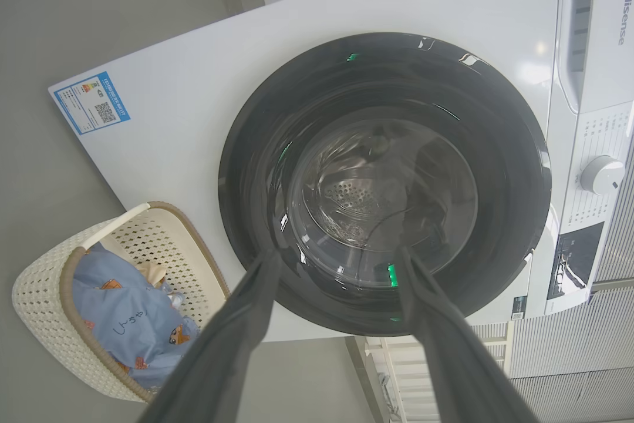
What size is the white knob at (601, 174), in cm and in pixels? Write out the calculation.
Real span ≈ 5.3 cm
Edge pixels: (592, 193), (611, 157)
Span in the image = √((611 - 592)² + (193 - 157)²) = 41 px
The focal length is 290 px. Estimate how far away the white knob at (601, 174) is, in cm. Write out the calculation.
Depth = focal length × real span / span in the image = 290 × 5.3 / 41 = 37.5 cm
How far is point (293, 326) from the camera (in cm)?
60.2
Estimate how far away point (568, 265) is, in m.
0.48
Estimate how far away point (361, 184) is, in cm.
47.7
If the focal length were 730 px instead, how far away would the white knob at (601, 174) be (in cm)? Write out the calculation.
Depth = focal length × real span / span in the image = 730 × 5.3 / 41 = 94.4 cm
